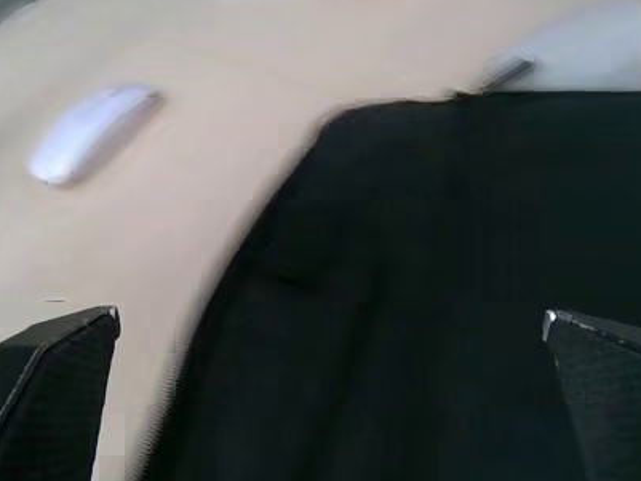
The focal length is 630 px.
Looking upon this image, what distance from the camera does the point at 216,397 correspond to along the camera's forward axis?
236mm

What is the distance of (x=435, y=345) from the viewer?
0.753ft

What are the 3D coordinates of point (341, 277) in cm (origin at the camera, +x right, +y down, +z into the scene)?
(0.8, 1.6, 26.3)

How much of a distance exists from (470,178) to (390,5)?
0.795ft

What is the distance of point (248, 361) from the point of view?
0.797ft

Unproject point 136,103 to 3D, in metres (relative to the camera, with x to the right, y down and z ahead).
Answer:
(-0.140, -0.104, 0.472)

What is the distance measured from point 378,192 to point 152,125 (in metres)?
0.230

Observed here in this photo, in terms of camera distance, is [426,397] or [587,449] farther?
[426,397]

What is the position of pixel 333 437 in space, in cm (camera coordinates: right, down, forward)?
(0.4, 6.8, 21.4)

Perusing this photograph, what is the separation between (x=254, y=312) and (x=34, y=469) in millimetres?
194

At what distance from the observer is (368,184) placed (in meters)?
0.298

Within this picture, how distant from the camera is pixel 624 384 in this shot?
0.083 metres

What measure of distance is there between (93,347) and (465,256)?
190 mm

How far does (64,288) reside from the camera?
360 mm

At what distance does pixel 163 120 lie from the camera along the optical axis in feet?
1.500

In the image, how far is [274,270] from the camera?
27.4cm

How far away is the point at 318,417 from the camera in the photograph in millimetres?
221

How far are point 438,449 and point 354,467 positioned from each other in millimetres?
28

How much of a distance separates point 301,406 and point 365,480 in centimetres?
3.7
